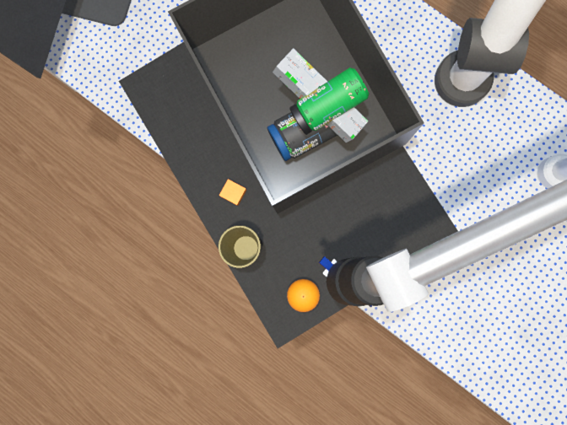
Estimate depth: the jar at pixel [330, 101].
92.8 cm
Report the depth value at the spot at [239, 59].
110.4 cm
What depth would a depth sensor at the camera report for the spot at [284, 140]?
100.3 cm
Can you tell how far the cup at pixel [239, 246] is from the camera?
106.7 cm
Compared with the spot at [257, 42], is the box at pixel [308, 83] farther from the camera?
no
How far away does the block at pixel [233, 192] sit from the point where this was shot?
106.1 cm
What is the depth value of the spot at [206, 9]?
99.3 cm
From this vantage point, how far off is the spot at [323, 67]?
109.5 cm
